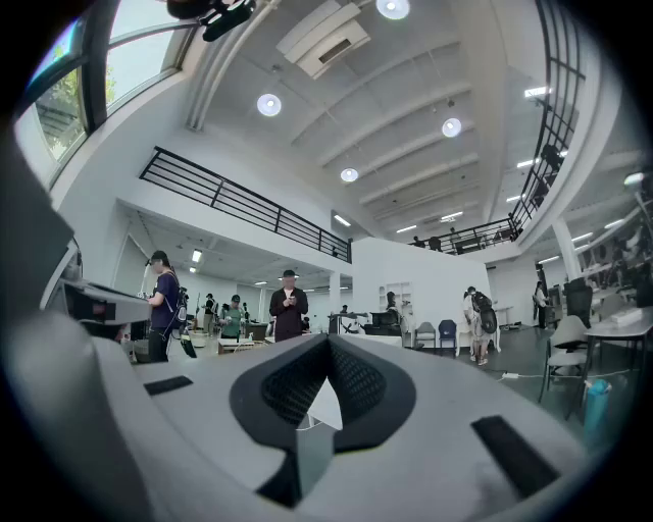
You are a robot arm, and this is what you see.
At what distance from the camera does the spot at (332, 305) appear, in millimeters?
~4647 millimeters

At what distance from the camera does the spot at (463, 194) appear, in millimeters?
~5788 millimeters

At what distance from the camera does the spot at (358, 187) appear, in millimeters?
~6581 millimeters

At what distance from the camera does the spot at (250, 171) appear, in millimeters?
~3564 millimeters

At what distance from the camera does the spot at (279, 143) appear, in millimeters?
~4258 millimeters

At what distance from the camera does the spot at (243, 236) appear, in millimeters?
~2957 millimeters

